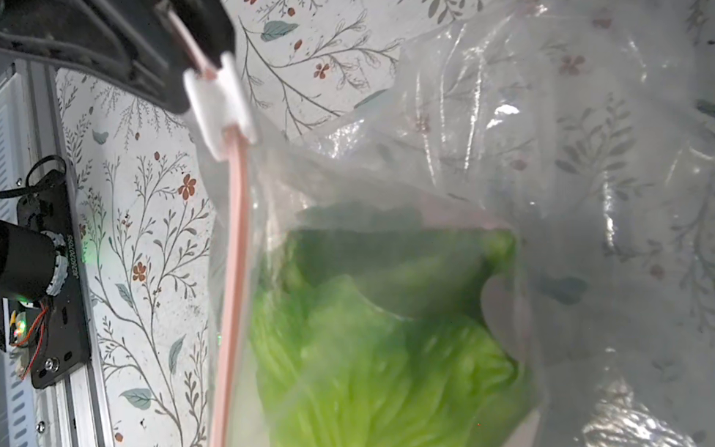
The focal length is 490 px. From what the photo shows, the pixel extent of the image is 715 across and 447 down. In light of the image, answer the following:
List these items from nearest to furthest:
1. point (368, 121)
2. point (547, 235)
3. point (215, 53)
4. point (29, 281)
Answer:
1. point (215, 53)
2. point (547, 235)
3. point (368, 121)
4. point (29, 281)

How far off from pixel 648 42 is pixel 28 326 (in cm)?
47.8

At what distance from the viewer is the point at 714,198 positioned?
268 millimetres

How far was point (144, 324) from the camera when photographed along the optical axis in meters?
0.362

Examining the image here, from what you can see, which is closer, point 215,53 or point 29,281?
point 215,53

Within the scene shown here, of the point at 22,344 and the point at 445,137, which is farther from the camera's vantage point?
the point at 22,344

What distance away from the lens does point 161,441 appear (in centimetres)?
33.0

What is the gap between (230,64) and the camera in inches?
3.57

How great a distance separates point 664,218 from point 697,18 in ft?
0.305

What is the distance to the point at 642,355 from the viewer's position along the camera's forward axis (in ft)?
0.851

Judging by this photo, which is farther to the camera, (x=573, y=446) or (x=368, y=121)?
(x=368, y=121)

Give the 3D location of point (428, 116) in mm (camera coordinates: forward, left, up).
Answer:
(324, -38, 61)

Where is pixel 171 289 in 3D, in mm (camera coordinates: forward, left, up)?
(361, 144, -48)

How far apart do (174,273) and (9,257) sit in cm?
14.6

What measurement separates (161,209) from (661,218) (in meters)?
0.316

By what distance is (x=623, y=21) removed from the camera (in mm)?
301

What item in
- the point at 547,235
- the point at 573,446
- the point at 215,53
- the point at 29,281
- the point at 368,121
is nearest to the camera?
the point at 215,53

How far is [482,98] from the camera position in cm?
31.6

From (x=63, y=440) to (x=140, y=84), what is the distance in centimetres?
38.0

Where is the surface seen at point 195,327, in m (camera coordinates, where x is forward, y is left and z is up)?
(0.345, 0.120, -0.071)

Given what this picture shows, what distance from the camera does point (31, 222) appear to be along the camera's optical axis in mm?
427

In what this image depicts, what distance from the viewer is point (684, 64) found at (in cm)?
28.6

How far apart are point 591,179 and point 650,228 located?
32 mm
